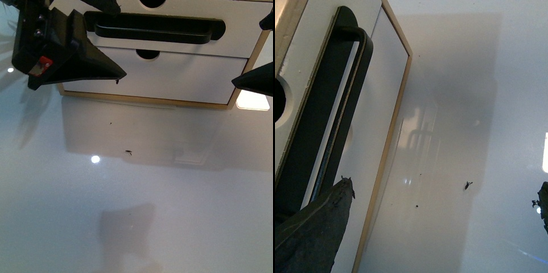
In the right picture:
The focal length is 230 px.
depth from camera for point (351,42) Roughly 20.1 cm
What's the distance to the handle at (344,121) from the camera position? Roughly 17.3 cm
I want to know how far point (344,81) is from the camera. Roughly 20.0 cm
How much distance separates the camera from point (401,219)? Roughly 31.0 cm
Camera-to-point (380,132) range? Roughly 31.5 cm
